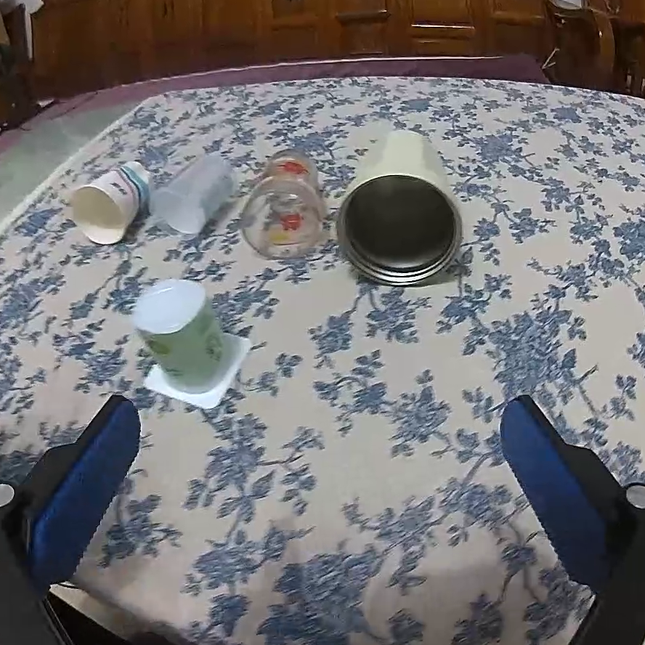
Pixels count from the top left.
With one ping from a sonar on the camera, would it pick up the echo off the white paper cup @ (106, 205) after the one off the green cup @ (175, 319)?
Yes.
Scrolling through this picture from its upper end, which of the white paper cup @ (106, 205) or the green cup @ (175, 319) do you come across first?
The white paper cup.
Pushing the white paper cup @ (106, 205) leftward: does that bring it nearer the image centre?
No.
